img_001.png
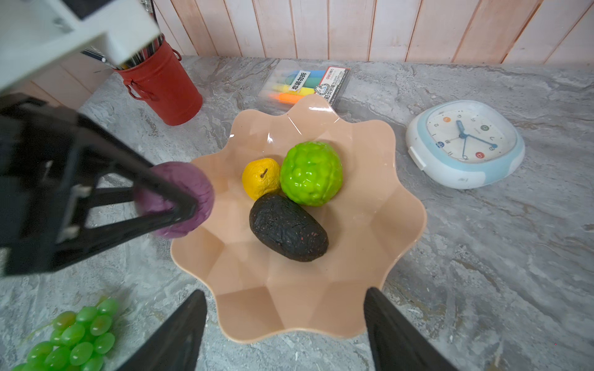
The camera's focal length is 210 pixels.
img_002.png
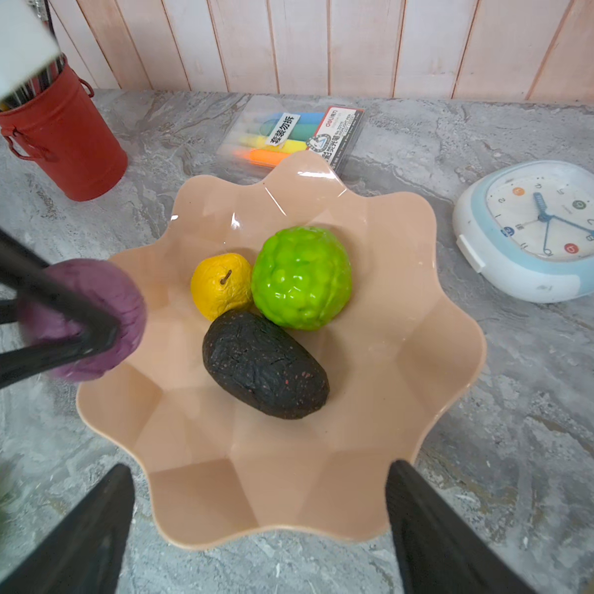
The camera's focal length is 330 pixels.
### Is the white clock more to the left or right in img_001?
right

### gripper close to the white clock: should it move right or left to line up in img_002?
right

